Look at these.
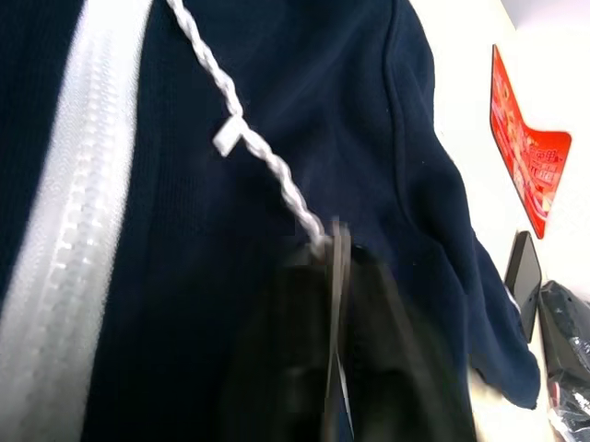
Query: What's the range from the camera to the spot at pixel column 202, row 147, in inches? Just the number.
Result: 4.0
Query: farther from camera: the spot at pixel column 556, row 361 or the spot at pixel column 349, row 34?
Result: spot at pixel column 556, row 361
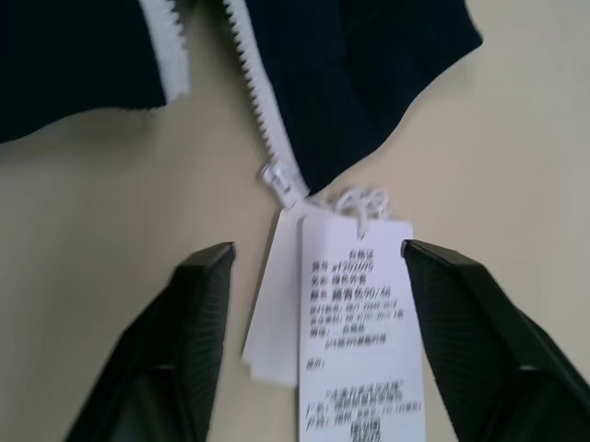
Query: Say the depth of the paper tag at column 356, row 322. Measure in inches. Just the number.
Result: 5.7
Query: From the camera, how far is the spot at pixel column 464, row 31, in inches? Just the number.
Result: 6.8
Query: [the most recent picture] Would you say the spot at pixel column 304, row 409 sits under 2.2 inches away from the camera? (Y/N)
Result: N
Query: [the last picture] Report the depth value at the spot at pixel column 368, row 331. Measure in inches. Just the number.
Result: 5.8
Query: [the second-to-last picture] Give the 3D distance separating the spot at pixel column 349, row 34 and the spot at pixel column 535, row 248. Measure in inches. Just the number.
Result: 18.9
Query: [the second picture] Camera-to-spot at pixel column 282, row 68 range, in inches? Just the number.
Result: 5.8
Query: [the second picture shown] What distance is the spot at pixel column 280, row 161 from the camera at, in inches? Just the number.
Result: 5.8
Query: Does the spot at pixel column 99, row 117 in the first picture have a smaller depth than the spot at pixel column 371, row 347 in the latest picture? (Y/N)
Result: Y
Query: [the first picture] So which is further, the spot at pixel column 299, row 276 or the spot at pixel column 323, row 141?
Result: spot at pixel column 323, row 141
